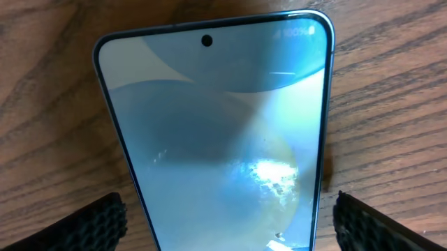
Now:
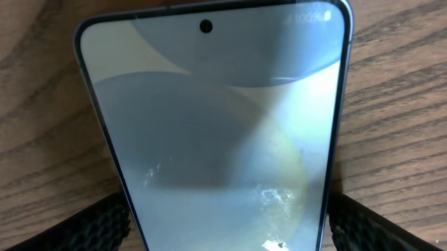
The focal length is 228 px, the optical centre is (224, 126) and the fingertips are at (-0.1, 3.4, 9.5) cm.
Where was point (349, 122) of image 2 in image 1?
[337, 122]
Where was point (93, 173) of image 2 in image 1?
[107, 171]
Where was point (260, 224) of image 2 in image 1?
[259, 216]
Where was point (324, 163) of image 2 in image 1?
[314, 159]
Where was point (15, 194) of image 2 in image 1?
[37, 191]
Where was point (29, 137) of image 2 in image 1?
[51, 139]
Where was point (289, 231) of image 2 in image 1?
[285, 222]
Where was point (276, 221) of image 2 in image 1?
[273, 213]
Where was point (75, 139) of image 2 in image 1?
[91, 140]
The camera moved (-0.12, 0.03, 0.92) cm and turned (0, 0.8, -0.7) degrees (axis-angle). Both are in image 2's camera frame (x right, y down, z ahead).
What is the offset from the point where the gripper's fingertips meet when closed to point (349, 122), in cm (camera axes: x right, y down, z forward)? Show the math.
Same point in image 1: (337, 122)
Lens distortion: small
Without the rotation = (337, 122) rotated by (0, -0.8, 0.7) degrees = (333, 123)
Shift in x = 333 − 349 = -16 px
Pixels from centre = 333 − 224 = 109 px
Depth = (focal length × move right − pixels from centre × move ahead) / shift = (228 × (-0.12) − 109 × 0.92) / (-16) = (-27.36 − 100.28) / (-16) = -127.64 / (-16) = 8.0 cm
Right of the camera = (x − centre x) × depth / focal length = (349 − 224) × 8.0 / 228 = 4.4 cm
Down from the camera = (y − centre y) × depth / focal length = (122 − 126) × 8.0 / 228 = -0.1 cm
From the fingertips = (right, down, depth) − fingertips = (4.4, -0.1, 8.0) − (-0.1, 3.4, 9.5) = (4.5, -3.5, -1.5) cm
If I closed now, would that point be between the fingertips? no
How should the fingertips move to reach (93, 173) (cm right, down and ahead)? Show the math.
Same point in image 1: (107, 171)
Lens distortion: small
Without the rotation = (107, 171) rotated by (0, -0.8, 0.7) degrees = (102, 170)
Shift in x = 102 − 93 = 9 px, too small to triangulate
Depth ≈ 9.1 cm
Right of the camera = (x − centre x) × depth / focal length = (93 − 224) × 9.1 / 228 = -5.2 cm
Down from the camera = (y − centre y) × depth / focal length = (173 − 126) × 9.1 / 228 = 1.9 cm
From the fingertips = (right, down, depth) − fingertips = (-5.2, 1.9, 9.1) − (-0.1, 3.4, 9.5) = (-5.1, -1.5, -0.4) cm
If I closed now, would that point be between the fingertips? no
